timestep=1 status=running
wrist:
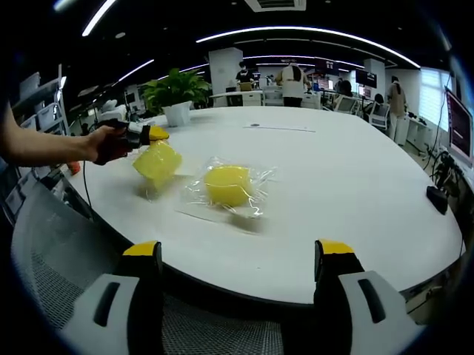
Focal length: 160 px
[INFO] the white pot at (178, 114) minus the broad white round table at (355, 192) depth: 50.8 centimeters.
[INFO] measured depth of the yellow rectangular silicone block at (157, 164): 29.7 centimeters.
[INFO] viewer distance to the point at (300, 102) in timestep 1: 245.3 centimeters.
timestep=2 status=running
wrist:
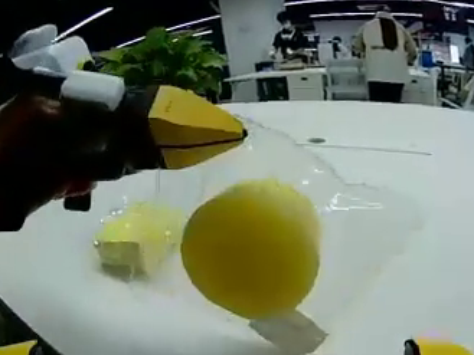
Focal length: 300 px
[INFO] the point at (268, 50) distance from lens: 528.5 centimeters.
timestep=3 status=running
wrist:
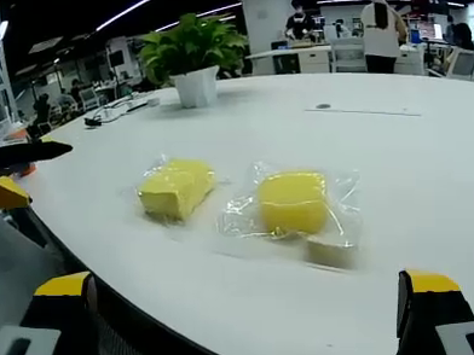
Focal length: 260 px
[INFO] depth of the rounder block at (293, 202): 24.2 centimeters.
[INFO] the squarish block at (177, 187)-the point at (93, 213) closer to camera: The squarish block at (177, 187).
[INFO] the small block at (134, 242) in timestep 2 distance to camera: 29.1 centimeters.
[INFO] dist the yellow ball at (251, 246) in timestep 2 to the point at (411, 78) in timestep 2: 303.3 centimeters.
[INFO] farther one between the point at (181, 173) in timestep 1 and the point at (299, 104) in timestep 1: The point at (299, 104) in timestep 1.
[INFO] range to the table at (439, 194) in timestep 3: 24.6 centimeters.
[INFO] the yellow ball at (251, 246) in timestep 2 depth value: 14.3 centimeters.
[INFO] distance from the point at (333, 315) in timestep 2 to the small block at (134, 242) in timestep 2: 20.2 centimeters.
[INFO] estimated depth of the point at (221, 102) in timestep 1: 407.5 centimeters.
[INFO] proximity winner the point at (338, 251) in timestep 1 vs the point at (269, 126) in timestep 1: The point at (338, 251) in timestep 1.
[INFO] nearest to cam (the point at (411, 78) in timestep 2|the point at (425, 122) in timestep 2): The point at (425, 122) in timestep 2.
